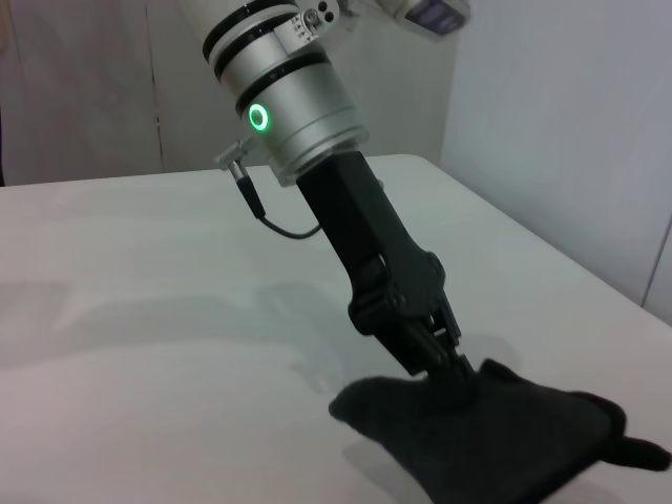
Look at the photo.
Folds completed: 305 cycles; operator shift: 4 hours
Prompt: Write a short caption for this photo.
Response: Robot arm gripping a dark cloth

Prompt: Is pixel (166, 91) in front of pixel (481, 420), as seen from the camera?
Response: nope

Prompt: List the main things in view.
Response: robot arm, black gripper, cable, dark cloth, white table, pale wall panels

Prompt: Which one's further back, the rag at (515, 435) or pixel (540, 179)? Tell me briefly.
Response: Pixel (540, 179), by depth.

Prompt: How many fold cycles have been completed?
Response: 305 cycles

Prompt: Quick one: how much further out is pixel (175, 119) than pixel (9, 354)? Tell me briefly.
Response: 140.7 cm.

Prompt: Let me know the depth of pixel (475, 366). Answer in a sentence.
Response: The depth is 47.3 cm.

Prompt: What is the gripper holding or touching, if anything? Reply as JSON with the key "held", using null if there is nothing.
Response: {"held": "dark cloth"}

